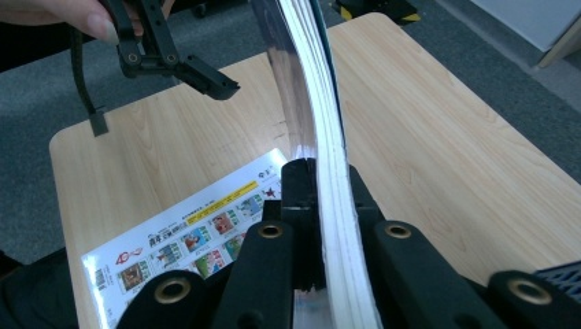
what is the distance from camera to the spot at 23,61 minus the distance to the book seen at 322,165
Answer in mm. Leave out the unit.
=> 1149
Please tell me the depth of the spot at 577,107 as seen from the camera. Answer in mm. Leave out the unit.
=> 1170
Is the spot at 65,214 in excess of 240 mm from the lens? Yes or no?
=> Yes
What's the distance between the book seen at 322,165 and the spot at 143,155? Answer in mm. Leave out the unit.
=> 399
